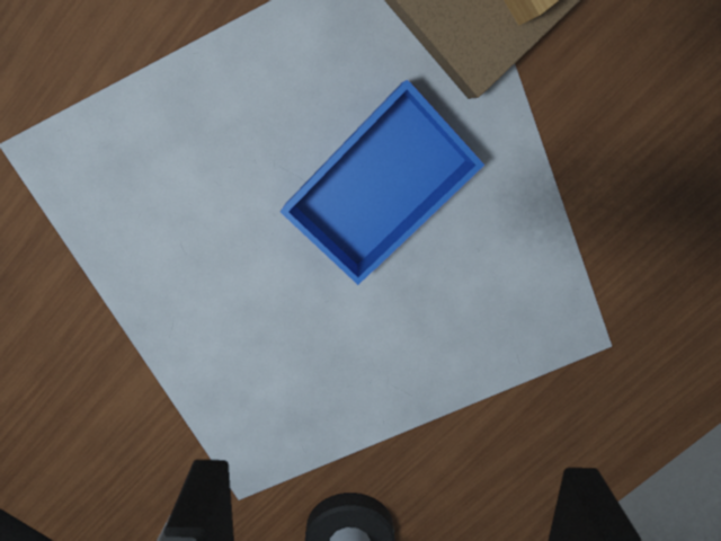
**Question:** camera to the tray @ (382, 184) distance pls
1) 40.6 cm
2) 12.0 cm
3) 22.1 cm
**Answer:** 1

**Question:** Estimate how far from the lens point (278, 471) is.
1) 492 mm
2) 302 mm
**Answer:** 1

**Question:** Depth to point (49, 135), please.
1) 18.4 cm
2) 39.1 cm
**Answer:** 2

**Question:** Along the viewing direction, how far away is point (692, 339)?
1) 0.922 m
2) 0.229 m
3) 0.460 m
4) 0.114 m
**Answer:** 3

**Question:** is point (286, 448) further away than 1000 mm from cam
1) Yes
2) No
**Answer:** 2

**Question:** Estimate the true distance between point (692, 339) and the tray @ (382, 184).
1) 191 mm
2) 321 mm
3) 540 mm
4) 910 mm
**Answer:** 2

